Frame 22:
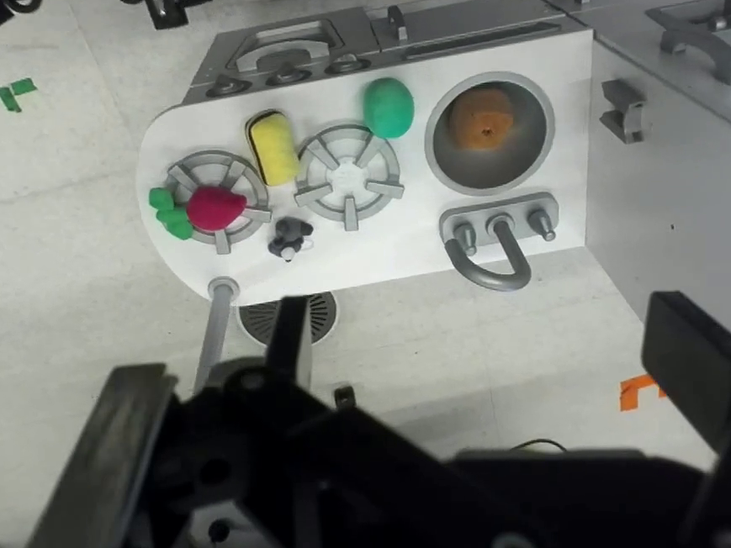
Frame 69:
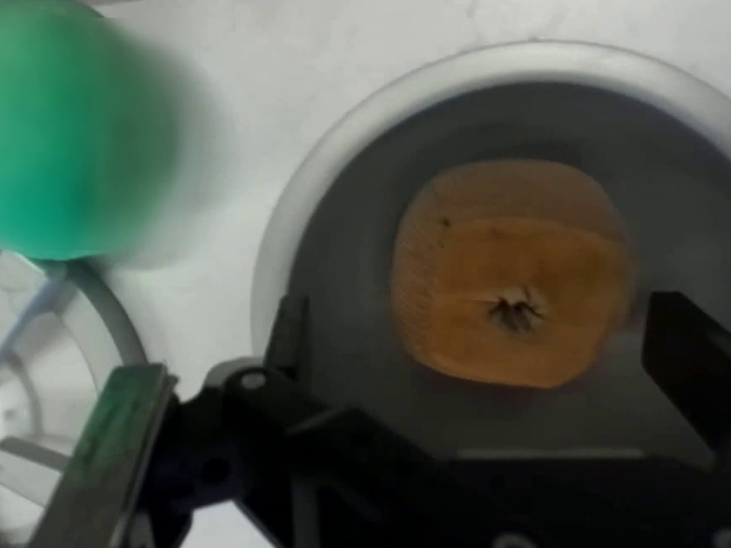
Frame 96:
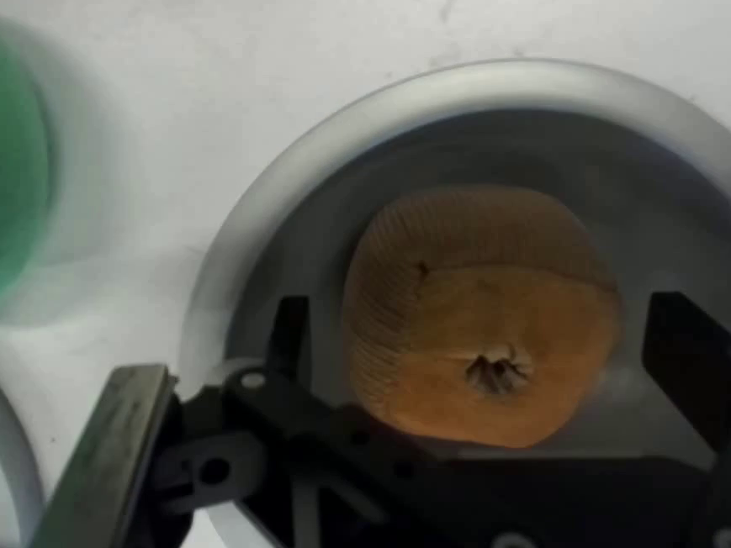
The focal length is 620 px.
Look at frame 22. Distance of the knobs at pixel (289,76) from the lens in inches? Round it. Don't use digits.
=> thirty inches
